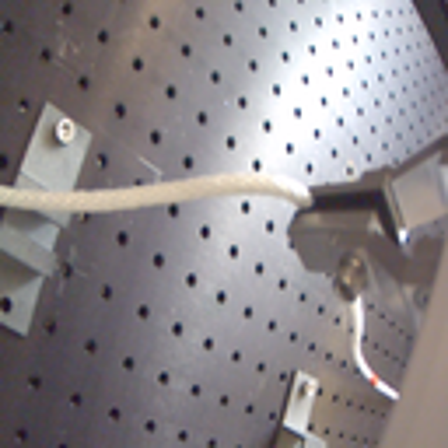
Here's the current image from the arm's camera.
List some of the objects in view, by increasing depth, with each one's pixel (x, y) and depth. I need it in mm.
- metal bracket: [57, 148]; 175 mm
- metal bracket: [295, 432]; 262 mm

